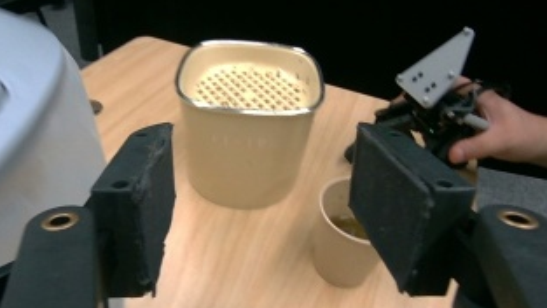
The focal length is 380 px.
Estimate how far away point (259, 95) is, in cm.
39.7
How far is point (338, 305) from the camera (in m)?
0.336
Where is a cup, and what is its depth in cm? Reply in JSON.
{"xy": [345, 254], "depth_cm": 30.8}
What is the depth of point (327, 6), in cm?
109.7
